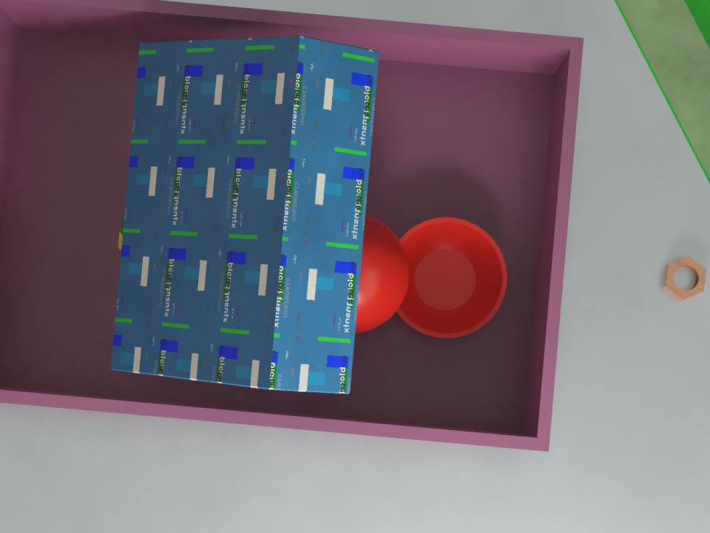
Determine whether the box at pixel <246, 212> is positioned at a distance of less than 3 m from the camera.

yes

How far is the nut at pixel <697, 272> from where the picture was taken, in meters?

1.54 m

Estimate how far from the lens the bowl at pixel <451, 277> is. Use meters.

1.55 m

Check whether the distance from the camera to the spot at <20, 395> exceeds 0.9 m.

yes

